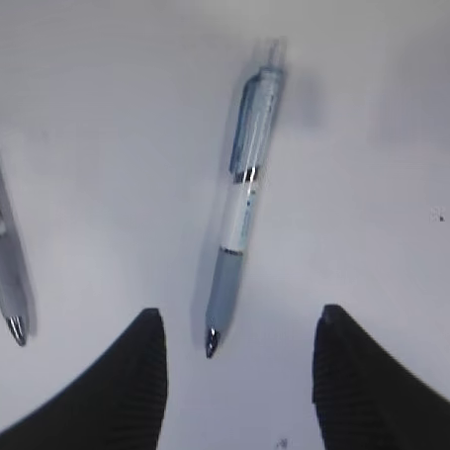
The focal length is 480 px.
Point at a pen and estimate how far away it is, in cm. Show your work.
Location: (262, 89)
Opposite edges: (205, 353), (272, 43)
Apparent span = √((272 − 205)² + (353 − 43)²) = 317 px
Real span ≈ 15.1 cm
Distance from the camera = focal length × real span ÷ apparent span = 480 × 15.1 ÷ 317 = 22.9 cm
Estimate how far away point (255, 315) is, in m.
0.245
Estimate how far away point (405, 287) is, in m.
0.240
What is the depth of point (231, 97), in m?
0.227
